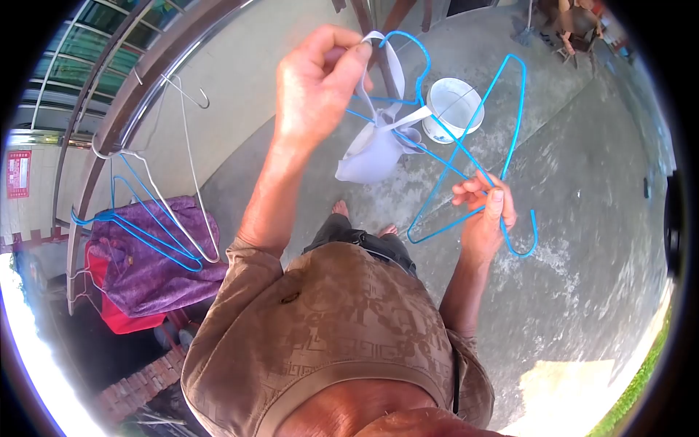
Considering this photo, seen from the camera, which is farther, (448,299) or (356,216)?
(356,216)

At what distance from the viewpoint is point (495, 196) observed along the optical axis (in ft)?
0.73

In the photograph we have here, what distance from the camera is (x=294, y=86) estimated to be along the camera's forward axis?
151 mm

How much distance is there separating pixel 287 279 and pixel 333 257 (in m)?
0.09

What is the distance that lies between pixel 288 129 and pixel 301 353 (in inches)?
7.68

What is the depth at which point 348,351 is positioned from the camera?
168mm

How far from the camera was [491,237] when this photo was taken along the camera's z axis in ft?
0.82

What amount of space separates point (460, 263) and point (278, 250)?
0.29 m

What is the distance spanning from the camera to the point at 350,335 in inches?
7.24

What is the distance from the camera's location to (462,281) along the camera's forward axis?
0.32 meters

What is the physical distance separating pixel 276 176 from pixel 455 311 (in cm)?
34.7

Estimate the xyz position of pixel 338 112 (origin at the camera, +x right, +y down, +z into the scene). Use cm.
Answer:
(-0.2, -9.5, 17.1)

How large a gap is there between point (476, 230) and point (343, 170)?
0.26 m

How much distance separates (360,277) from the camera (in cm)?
29.0

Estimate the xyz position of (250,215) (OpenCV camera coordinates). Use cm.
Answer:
(-11.9, -1.3, 27.6)

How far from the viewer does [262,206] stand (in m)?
0.26

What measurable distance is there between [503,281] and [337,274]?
4.990ft

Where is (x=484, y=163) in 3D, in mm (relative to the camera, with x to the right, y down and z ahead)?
(872, -381, 1115)

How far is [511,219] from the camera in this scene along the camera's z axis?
0.769ft
